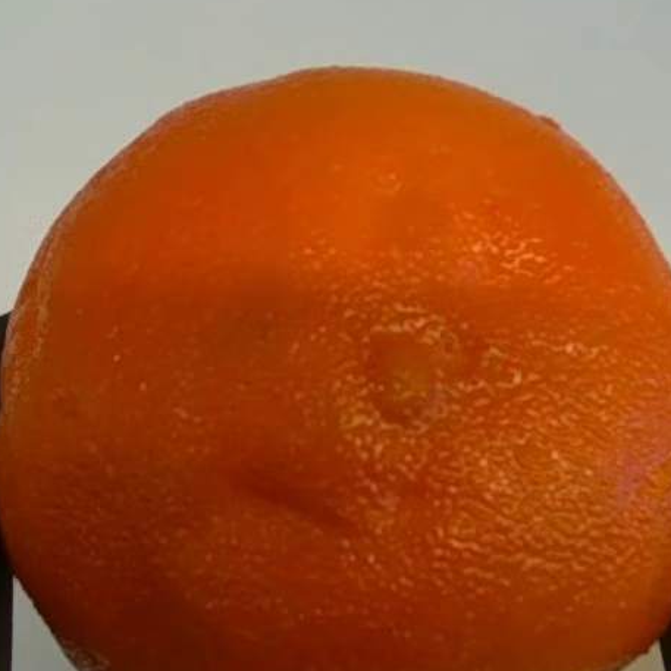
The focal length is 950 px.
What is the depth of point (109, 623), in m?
0.076
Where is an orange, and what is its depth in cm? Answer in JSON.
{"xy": [361, 435], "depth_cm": 6.9}
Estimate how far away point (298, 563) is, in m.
0.069
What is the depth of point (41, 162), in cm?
25.0
